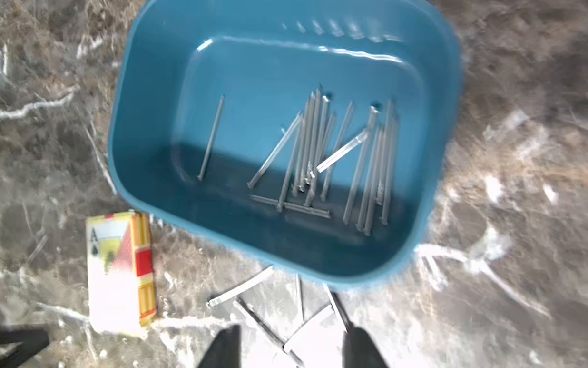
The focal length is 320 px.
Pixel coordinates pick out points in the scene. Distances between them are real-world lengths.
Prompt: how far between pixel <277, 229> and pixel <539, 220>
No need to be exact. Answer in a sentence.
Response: It comes to 18 cm.

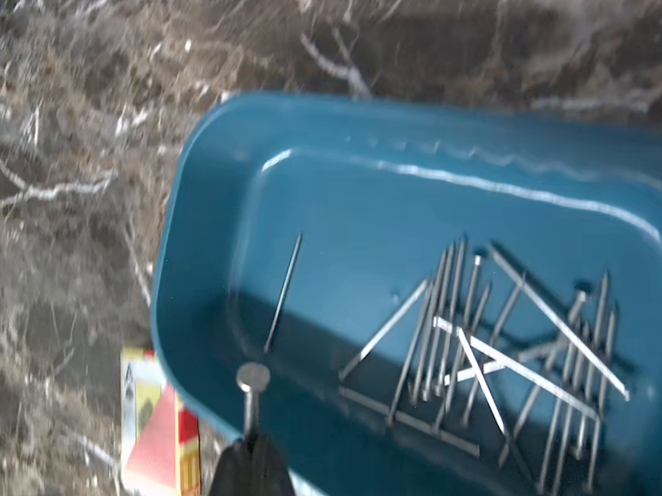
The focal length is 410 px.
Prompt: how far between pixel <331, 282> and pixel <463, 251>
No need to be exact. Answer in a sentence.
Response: It comes to 7 cm.

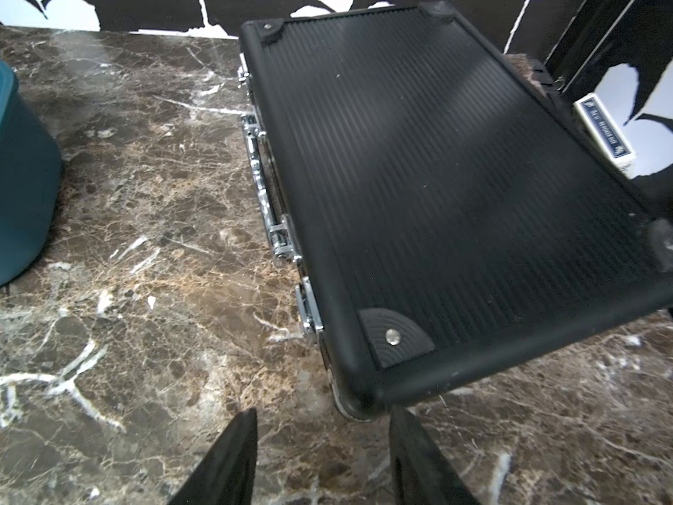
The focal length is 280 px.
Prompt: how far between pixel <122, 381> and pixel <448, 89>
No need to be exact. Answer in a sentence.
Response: It comes to 28 cm.

